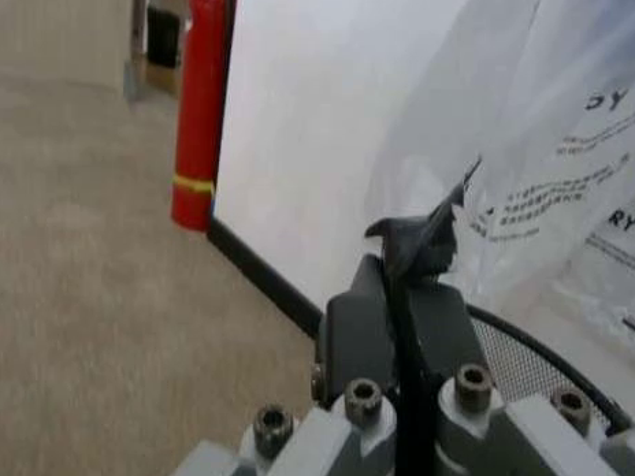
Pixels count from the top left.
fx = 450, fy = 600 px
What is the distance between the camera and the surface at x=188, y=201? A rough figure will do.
Approx. 108 cm
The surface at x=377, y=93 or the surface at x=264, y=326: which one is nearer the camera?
The surface at x=377, y=93
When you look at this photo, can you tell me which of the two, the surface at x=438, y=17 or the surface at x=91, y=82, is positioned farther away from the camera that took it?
The surface at x=91, y=82
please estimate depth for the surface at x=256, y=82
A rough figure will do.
Approx. 92 cm
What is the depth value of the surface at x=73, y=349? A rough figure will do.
Approx. 66 cm
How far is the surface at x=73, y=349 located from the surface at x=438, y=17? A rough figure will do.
Approx. 64 cm
